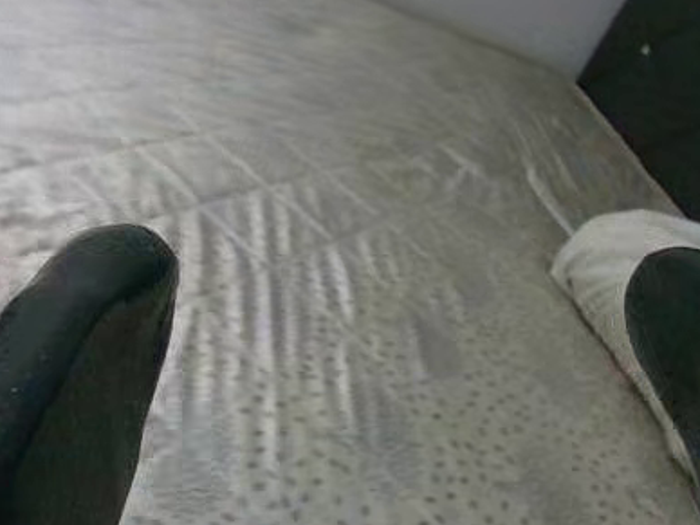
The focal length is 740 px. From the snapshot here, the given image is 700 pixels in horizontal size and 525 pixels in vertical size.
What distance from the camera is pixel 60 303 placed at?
0.08 meters

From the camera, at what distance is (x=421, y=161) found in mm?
964

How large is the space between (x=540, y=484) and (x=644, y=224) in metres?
0.37

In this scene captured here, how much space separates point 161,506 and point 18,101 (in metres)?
0.44

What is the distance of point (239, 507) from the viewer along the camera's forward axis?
0.47 metres

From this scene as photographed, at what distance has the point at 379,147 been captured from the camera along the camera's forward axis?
939mm

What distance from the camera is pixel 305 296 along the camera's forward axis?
65.2cm

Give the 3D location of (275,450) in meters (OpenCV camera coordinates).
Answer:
(-0.051, 0.128, 0.512)

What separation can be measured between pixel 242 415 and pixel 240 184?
0.953ft

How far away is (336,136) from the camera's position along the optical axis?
2.997 feet

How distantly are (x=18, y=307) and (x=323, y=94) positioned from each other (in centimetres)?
94.4

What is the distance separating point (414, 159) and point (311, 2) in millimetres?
465

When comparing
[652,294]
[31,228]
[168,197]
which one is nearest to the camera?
[652,294]

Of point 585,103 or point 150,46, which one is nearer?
point 150,46

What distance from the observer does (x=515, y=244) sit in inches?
35.51

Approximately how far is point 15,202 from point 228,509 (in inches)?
12.10

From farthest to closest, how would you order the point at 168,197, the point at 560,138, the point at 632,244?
the point at 560,138 → the point at 632,244 → the point at 168,197

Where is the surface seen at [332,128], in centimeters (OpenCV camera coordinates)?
(-2.0, -17.1, 92.4)

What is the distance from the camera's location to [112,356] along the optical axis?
80 millimetres

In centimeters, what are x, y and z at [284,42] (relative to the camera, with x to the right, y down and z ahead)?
(-9.6, -32.7, 107.2)

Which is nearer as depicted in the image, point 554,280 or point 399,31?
point 554,280

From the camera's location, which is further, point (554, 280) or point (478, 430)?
point (554, 280)

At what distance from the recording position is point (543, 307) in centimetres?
81.4
